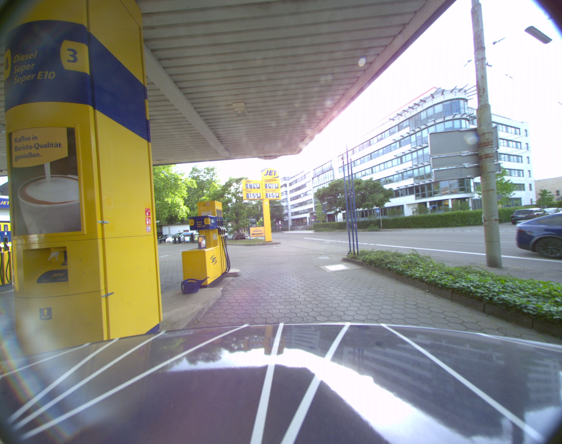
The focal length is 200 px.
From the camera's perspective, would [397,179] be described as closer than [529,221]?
No

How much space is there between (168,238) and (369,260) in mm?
29199

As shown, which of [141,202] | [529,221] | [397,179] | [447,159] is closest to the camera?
[141,202]

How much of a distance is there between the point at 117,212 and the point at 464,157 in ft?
28.7

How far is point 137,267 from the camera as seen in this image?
8.02 feet

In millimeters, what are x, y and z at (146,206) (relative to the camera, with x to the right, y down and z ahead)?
(-1845, -243, 2691)

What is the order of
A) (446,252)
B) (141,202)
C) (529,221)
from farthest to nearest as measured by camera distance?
(446,252) > (529,221) > (141,202)

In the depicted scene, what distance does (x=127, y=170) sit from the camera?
2.42 m

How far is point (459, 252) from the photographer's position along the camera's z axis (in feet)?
32.4

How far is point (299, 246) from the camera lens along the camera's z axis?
17.3 meters

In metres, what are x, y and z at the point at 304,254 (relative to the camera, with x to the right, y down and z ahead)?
(1.38, 1.87, 12.25)

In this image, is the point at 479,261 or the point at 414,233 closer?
the point at 479,261

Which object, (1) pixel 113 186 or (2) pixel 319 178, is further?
(2) pixel 319 178

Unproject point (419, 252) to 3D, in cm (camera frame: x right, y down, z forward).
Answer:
(734, 152, 1052)

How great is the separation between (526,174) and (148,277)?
71.7m

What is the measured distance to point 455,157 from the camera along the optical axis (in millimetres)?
6211

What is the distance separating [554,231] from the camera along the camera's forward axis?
6782 millimetres

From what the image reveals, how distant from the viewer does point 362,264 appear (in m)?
7.05

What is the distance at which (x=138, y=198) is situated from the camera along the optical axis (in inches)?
101

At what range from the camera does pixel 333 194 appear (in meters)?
38.1

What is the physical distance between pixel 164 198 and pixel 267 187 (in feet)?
73.2

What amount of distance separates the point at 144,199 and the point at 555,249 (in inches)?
473

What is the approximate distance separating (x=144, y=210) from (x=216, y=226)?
3.11m
